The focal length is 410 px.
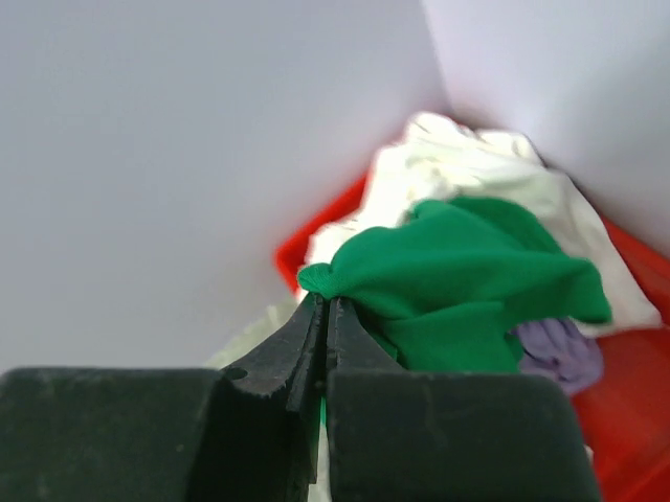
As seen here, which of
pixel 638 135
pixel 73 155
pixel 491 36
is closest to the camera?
pixel 638 135

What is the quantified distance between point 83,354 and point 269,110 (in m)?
0.35

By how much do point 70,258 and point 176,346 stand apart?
0.20m

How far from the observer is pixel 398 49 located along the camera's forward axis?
436mm

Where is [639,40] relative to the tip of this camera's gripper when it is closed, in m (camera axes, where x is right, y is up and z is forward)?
(0.190, 0.149, 0.105)

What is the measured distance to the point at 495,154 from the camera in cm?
43.3

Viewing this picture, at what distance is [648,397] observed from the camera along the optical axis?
0.38m

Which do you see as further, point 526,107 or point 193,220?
point 193,220

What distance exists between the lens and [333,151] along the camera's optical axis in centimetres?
47.7

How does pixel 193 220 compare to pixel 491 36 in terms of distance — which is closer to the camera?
pixel 491 36

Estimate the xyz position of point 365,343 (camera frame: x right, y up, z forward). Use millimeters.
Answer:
(5, -22, 94)

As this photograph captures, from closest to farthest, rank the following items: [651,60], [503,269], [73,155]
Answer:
1. [503,269]
2. [651,60]
3. [73,155]

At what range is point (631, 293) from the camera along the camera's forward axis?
38.7cm

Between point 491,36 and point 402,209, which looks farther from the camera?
point 402,209

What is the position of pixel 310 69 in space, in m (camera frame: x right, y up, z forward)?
(-0.032, 0.175, 0.398)

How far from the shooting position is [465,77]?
1.490ft

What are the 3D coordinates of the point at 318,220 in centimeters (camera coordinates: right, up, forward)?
(-3.2, 3.7, 52.8)

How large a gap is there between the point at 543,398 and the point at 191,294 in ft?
1.69

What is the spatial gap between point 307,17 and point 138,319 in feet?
1.24

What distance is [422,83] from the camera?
482 millimetres

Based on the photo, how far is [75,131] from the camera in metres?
0.33

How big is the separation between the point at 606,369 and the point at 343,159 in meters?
0.36

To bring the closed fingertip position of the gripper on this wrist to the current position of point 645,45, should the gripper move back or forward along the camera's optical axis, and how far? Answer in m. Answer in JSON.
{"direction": "forward", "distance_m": 0.104}

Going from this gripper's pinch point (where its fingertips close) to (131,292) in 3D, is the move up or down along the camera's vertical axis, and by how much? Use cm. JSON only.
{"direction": "down", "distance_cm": 3.0}

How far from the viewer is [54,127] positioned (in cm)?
31.6

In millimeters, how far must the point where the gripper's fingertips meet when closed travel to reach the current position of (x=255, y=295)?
436

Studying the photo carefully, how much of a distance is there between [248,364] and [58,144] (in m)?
0.34
